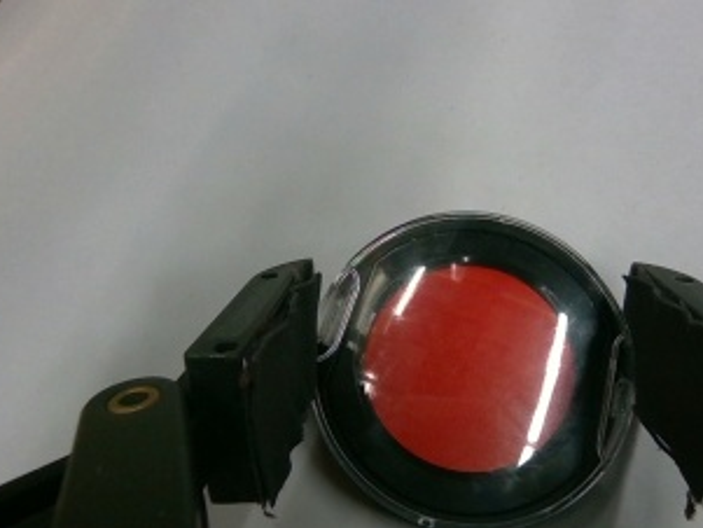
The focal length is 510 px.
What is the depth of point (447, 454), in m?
0.082
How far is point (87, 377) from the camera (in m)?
0.103
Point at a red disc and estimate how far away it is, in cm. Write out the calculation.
Location: (468, 360)
Edges: (386, 302), (550, 433)
Span in the image = √((550 − 386)² + (433 − 302)²) = 210 px
True span ≈ 3.6 cm
Distance from the camera = focal length × true span ÷ span in the image = 510 × 3.6 ÷ 210 = 8.7 cm
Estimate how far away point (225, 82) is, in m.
0.133
